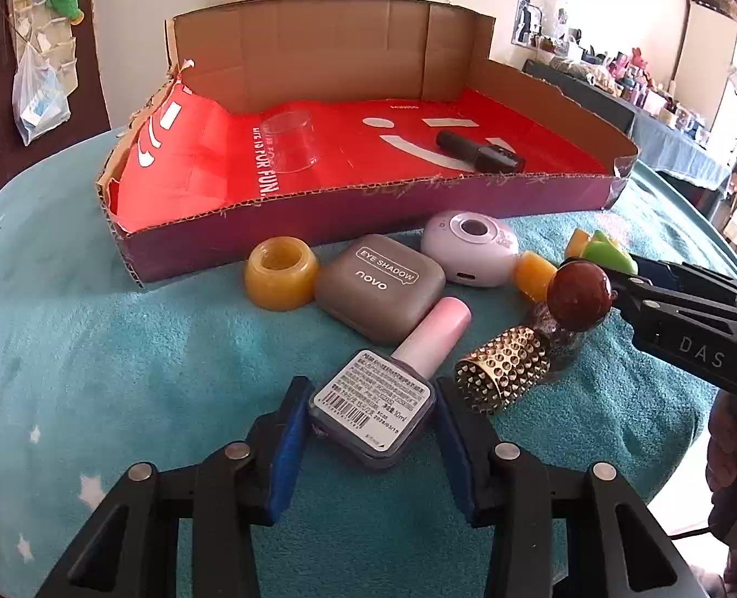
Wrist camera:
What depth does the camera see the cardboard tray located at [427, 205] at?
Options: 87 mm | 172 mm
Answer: 172 mm
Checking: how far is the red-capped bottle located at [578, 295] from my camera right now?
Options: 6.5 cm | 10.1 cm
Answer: 10.1 cm
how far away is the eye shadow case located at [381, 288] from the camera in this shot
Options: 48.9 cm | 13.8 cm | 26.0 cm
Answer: 13.8 cm
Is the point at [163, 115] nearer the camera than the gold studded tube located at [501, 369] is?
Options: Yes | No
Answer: No
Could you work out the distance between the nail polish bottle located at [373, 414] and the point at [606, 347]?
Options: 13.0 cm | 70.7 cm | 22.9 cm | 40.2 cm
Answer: 13.0 cm
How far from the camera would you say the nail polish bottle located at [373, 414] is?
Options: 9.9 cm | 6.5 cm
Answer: 9.9 cm
